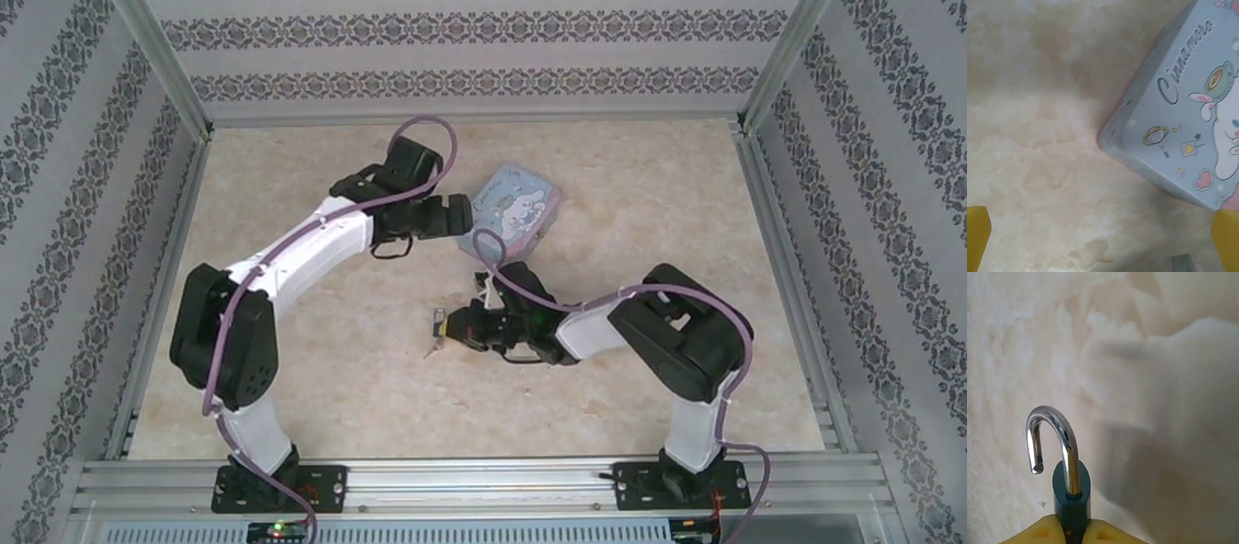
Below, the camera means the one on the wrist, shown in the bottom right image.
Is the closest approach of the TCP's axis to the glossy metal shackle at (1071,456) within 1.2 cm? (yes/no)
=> no
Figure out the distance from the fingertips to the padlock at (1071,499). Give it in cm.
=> 1.5
